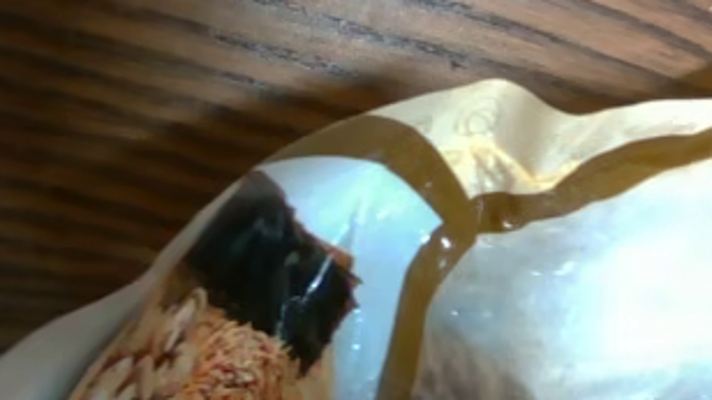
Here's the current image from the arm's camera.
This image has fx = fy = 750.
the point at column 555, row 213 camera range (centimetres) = 9.7
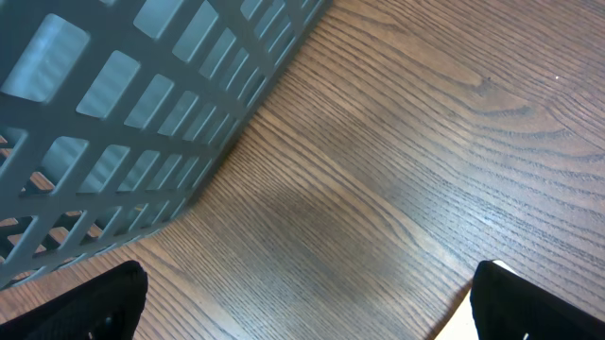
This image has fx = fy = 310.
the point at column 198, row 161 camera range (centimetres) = 21.4
